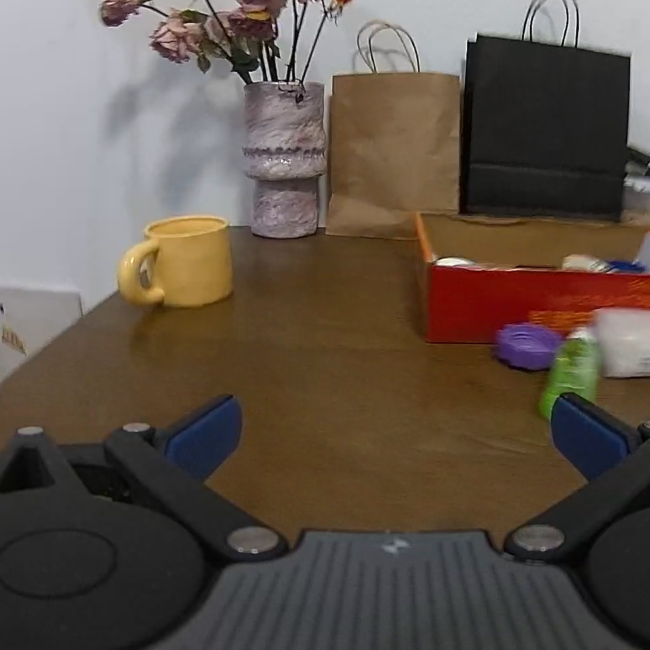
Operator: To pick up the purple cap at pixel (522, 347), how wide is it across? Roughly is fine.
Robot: 5 cm.
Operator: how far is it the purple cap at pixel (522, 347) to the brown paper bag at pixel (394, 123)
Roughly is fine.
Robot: 48 cm.
